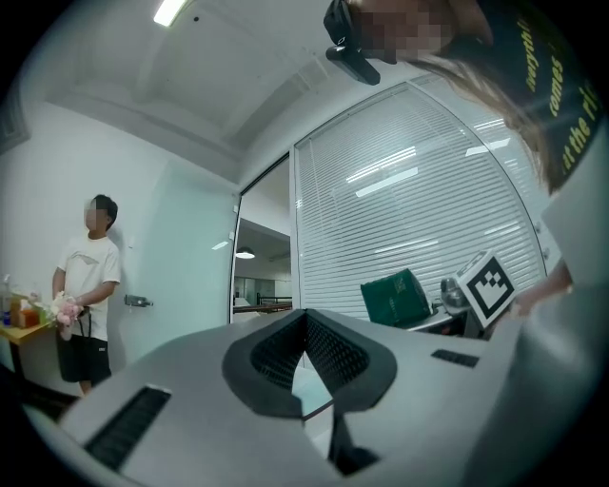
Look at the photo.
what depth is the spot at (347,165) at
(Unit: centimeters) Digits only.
76.1
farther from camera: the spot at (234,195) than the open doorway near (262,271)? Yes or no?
no
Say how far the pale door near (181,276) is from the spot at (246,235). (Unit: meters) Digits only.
2.308
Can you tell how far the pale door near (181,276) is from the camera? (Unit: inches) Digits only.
38.4
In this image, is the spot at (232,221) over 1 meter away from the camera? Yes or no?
yes
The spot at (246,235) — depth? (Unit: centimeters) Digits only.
321.9
